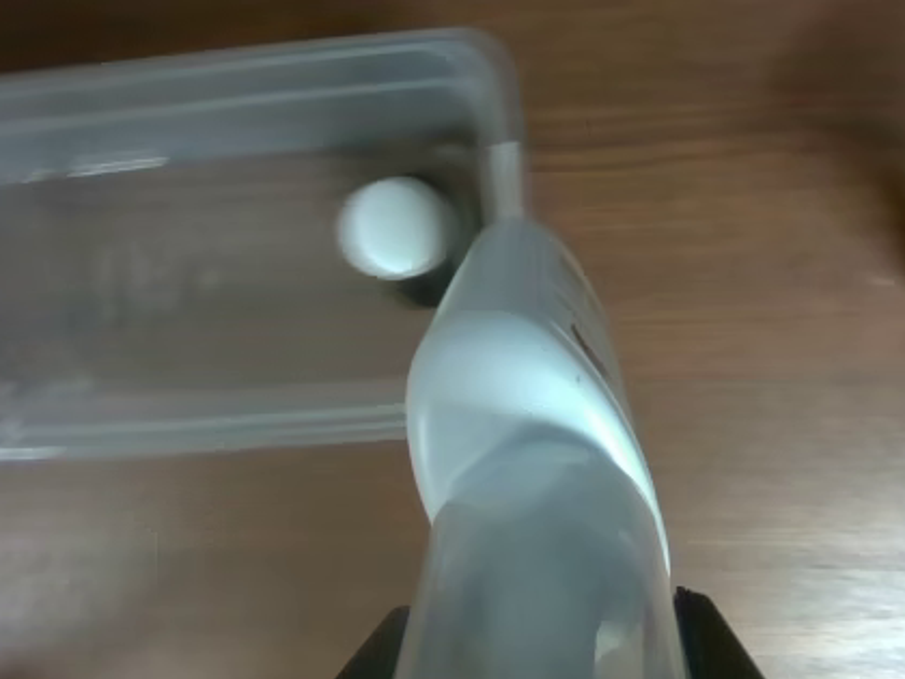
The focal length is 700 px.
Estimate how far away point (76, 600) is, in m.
0.380
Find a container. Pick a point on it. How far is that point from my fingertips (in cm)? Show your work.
Where the fingertips would meet: at (507, 642), depth ~ 9.5 cm
Container: at (100, 300), depth ~ 35.4 cm
Ahead = object depth - fingertip depth = 35.4 - 9.5 = 25.9 cm
Right of the fingertips ~ -20.8 cm
Down from the fingertips ~ -7.8 cm
Straight-line distance = sqrt(ahead**2 + right**2 + down**2) = sqrt(25.9**2 + (-20.8)**2 + (-7.8)**2) = 34.1 cm
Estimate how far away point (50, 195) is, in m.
0.349
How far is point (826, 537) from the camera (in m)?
0.336
